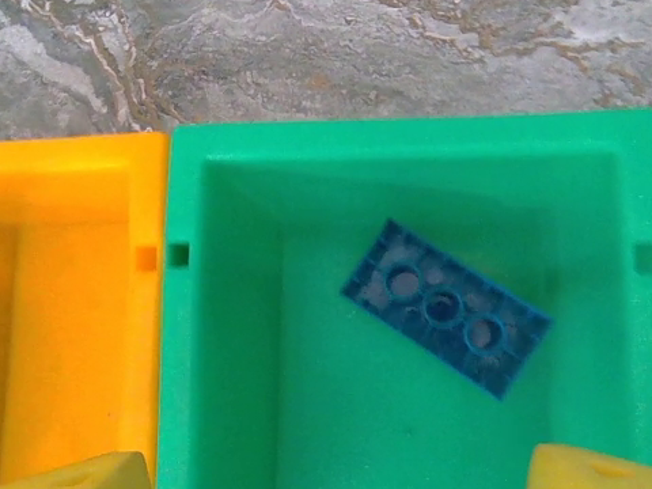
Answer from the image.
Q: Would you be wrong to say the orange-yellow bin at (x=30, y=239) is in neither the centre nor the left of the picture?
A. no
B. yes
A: B. yes
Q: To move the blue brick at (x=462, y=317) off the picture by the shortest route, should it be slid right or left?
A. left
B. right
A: B. right
